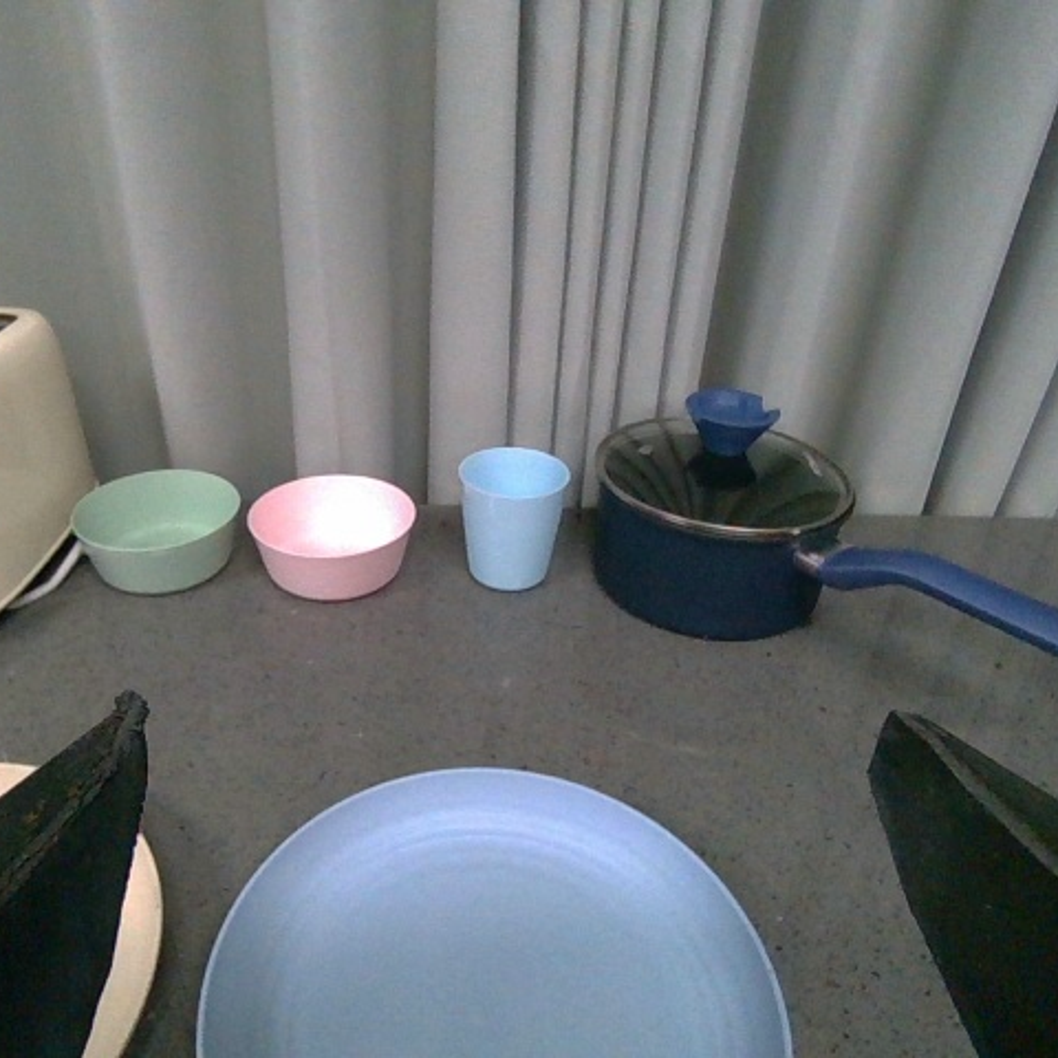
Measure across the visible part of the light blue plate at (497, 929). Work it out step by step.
Actual size ~ 21.1 cm
Edge pixels: (230, 912), (746, 912)
Size in pixels = 746 - 230 = 516 px
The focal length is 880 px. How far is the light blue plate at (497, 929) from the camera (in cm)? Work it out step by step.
Distance from the camera = focal length * actual size / size in pixels = 880 * 21.1 / 516 = 36.0 cm
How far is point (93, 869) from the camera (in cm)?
8.5
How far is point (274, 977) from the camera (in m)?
0.35
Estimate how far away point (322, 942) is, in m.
0.37
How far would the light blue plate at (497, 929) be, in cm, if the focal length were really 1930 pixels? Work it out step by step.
Distance from the camera = focal length * actual size / size in pixels = 1930 * 21.1 / 516 = 78.9 cm
